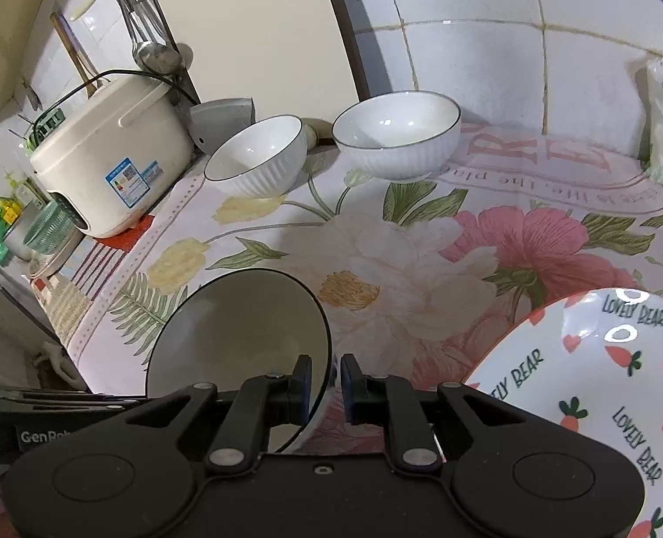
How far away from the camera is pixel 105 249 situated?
45.1 centimetres

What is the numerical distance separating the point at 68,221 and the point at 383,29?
0.67 m

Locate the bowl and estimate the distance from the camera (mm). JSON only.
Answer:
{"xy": [239, 328], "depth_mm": 182}

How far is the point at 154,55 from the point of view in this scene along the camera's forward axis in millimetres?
347

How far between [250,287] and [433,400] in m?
0.12

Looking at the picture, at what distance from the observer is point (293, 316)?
0.553ft

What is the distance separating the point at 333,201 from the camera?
31.2 centimetres

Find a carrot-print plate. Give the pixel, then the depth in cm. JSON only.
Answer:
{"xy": [591, 380], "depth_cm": 12.0}

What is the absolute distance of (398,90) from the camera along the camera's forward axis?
0.35 m

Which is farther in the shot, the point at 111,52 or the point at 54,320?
the point at 111,52

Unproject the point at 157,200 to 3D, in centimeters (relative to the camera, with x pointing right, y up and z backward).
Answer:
(-27.9, 11.4, -46.7)

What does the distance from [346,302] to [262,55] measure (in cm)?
31.7

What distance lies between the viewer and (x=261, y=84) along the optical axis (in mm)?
366

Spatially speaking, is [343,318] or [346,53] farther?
[346,53]

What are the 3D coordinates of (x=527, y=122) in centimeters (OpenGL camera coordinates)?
(22.2, 16.9, -29.5)

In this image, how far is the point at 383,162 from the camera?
0.819 ft

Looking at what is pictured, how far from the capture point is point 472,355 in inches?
7.03

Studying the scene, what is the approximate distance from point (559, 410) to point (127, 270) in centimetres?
46.0

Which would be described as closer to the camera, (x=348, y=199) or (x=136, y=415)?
(x=136, y=415)
